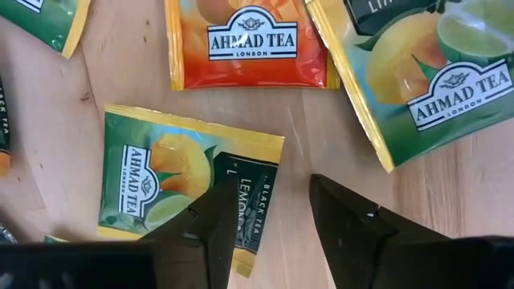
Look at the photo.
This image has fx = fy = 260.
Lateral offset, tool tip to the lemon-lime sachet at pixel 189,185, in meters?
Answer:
Roughly 0.040 m to the left for the lemon-lime sachet at pixel 189,185.
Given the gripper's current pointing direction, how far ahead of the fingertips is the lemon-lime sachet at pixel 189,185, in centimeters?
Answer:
That'd be 0.6 cm.
